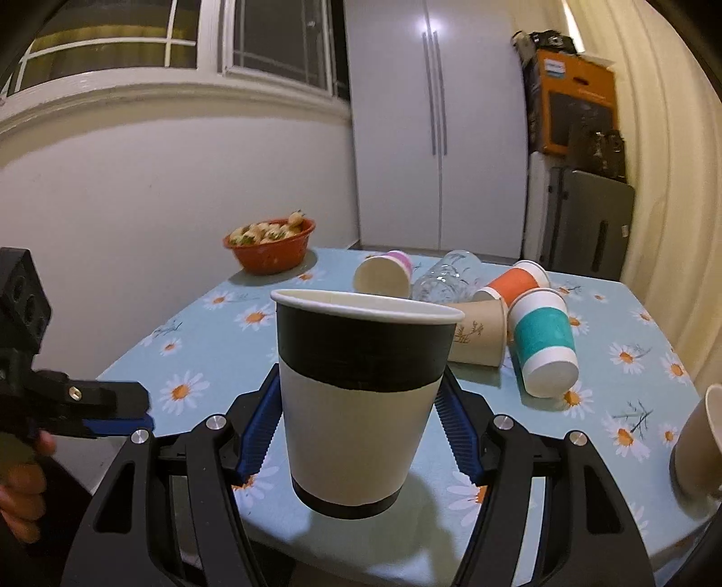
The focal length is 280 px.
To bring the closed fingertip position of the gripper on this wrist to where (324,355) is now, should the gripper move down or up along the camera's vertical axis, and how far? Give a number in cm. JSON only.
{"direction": "up", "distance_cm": 2.1}

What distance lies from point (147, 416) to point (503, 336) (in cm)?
30.0

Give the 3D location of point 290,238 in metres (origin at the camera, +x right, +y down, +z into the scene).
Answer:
(-0.115, -0.107, 0.461)

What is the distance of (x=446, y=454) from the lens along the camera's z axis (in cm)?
18.1

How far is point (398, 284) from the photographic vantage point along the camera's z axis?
1.126 ft

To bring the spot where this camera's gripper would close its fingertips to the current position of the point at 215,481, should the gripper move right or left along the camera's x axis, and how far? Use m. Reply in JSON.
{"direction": "left", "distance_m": 0.036}

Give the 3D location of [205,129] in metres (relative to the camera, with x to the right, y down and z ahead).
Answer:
(-0.449, -0.506, 0.613)

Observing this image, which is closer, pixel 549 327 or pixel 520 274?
pixel 549 327

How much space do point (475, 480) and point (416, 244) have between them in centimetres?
170.0

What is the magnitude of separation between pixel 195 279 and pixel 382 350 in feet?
2.616

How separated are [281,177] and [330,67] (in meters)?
0.861

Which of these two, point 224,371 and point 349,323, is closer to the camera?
point 349,323

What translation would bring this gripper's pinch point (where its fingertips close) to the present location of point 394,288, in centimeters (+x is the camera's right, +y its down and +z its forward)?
(4.5, -5.2, 21.7)

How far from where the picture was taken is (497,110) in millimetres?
1102

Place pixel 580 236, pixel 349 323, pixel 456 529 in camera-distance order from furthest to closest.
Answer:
pixel 580 236, pixel 456 529, pixel 349 323

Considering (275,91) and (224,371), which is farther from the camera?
(275,91)

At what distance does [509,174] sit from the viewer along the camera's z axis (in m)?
1.257

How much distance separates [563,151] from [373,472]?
143.4cm

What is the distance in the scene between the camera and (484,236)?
1.489m

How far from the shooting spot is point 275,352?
0.306m

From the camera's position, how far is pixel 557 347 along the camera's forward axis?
0.620 ft

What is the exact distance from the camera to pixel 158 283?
1.924 ft

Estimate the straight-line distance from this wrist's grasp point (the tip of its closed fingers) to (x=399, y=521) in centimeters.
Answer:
11.1

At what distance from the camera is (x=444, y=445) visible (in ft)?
0.615

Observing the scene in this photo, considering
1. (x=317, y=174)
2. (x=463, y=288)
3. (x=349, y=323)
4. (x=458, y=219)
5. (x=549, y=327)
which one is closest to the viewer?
(x=349, y=323)

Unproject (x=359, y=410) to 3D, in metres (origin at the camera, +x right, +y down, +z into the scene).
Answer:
(0.001, 0.033, 0.079)

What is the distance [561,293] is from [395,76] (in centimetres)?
152.4
